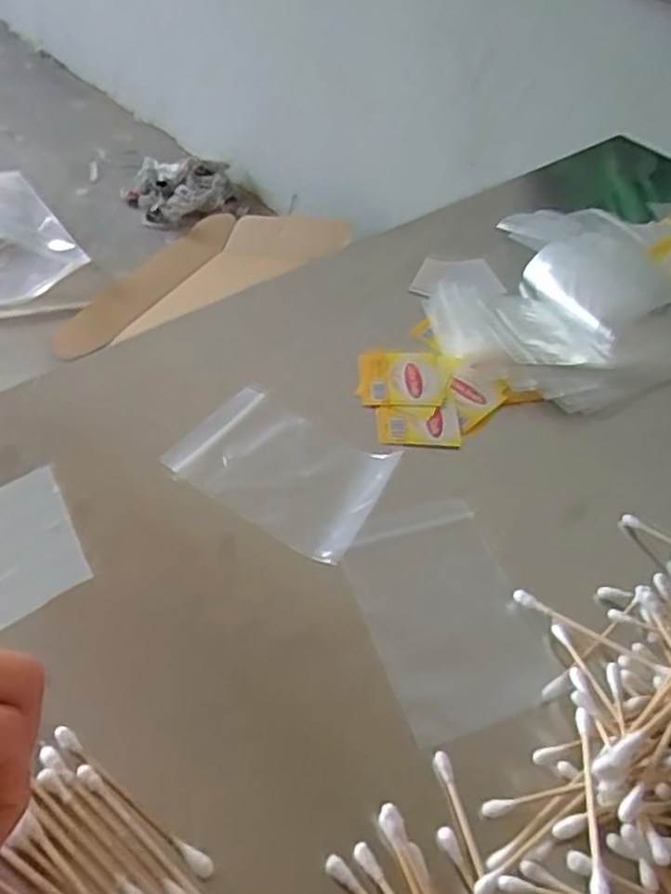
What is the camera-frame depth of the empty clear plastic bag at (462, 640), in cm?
30.0
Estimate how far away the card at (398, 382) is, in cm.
39.9
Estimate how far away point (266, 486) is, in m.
0.342
